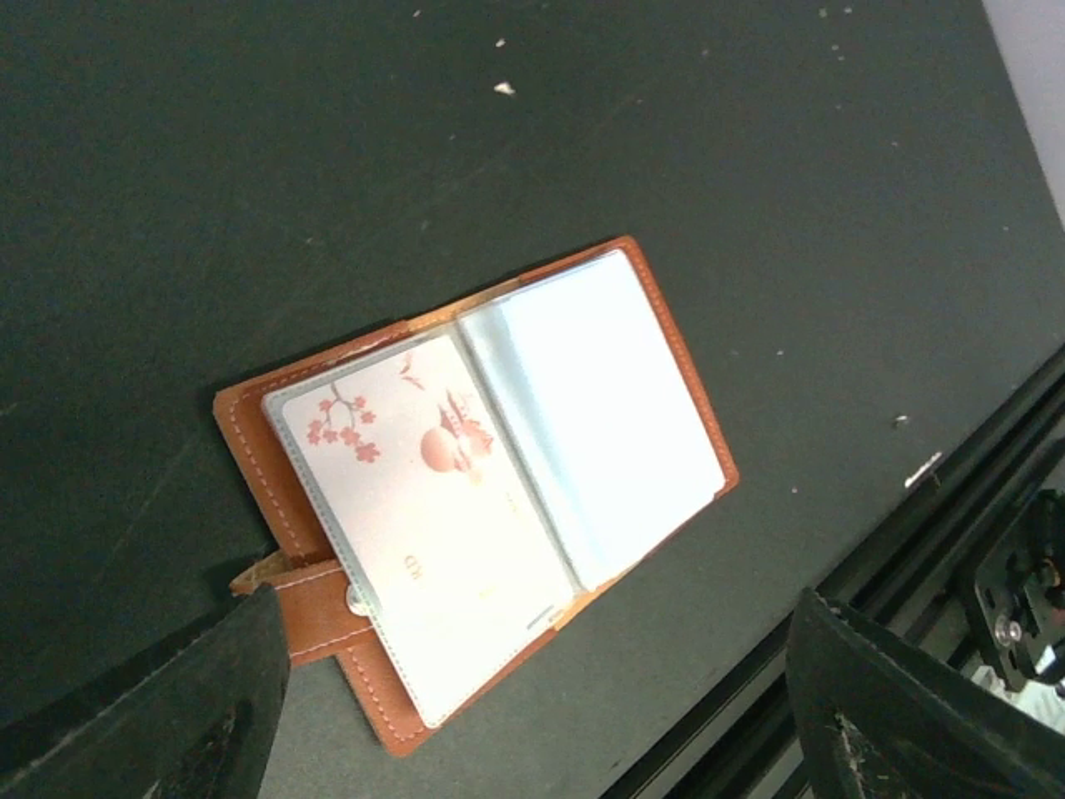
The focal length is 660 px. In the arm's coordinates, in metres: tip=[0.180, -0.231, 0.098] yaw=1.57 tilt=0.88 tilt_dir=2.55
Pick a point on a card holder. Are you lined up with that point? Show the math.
Card holder: pixel (305, 573)
Spot straight below the gripper: (361, 603)
Gap right in the picture ~ -0.015 m
Gap up in the picture ~ 0.007 m
Picture right, in the arm's axes = (cos(yaw), sin(yaw)) = (cos(1.57), sin(1.57)) = (0.001, 1.000)
Picture up, in the arm's axes = (-sin(yaw), cos(yaw)) = (-1.000, 0.001)
Move = gap right * picture right + gap up * picture up = -0.015 * (0.001, 1.000) + 0.007 * (-1.000, 0.001) = (-0.007, -0.015) m
New position = tip + move = (0.180, -0.231) + (-0.007, -0.015) = (0.173, -0.246) m
Distance to move = sqrt((-0.007)**2 + (-0.015)**2) = 0.017 m
Lined up (within 0.02 m)? 0.017 < 0.02, so yes
